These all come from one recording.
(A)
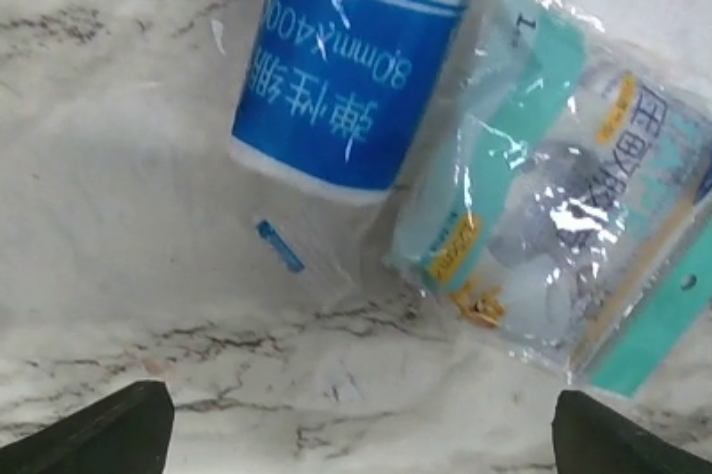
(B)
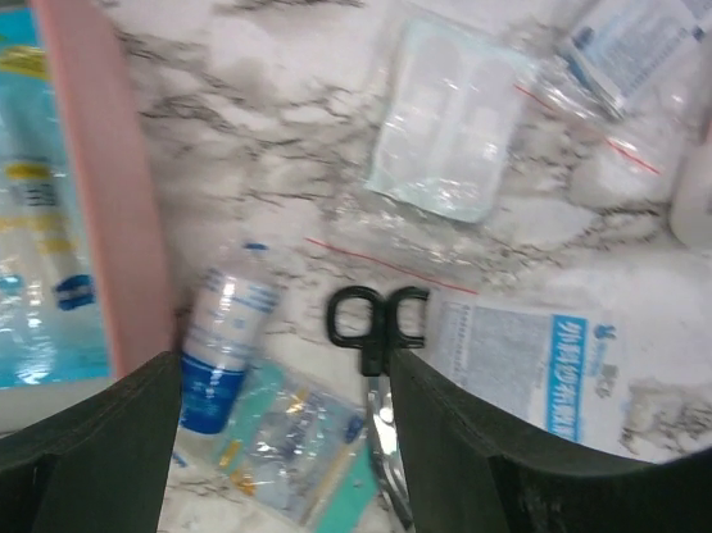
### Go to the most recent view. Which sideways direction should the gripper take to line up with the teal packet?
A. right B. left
B. left

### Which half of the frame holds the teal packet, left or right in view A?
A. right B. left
A. right

